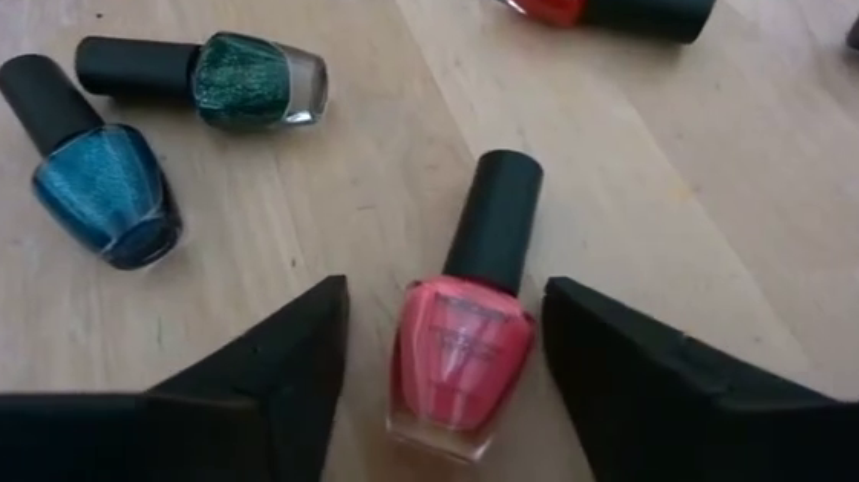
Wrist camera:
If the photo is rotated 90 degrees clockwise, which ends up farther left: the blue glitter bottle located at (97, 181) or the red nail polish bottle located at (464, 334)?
The red nail polish bottle
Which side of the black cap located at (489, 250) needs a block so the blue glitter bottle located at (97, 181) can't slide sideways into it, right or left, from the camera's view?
Left
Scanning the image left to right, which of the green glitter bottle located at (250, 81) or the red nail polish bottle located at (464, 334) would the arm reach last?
The red nail polish bottle
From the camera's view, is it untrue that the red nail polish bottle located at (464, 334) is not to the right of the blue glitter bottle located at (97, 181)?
Yes
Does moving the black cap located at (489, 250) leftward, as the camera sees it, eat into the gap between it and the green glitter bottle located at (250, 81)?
Yes
